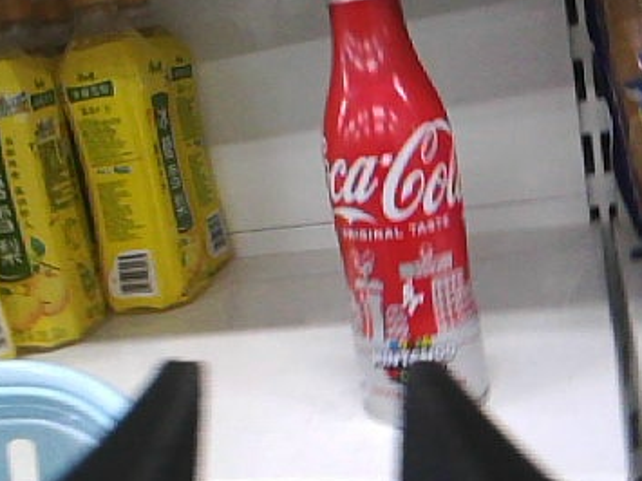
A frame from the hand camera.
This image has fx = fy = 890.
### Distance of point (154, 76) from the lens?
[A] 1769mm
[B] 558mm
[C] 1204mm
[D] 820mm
[B]

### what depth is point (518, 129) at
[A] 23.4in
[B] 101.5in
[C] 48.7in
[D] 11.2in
[A]

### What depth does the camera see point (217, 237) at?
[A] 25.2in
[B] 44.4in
[A]

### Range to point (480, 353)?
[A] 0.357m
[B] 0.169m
[A]

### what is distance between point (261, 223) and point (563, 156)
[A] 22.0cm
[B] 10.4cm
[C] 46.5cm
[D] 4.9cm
[A]

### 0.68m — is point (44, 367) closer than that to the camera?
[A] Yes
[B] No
[A]

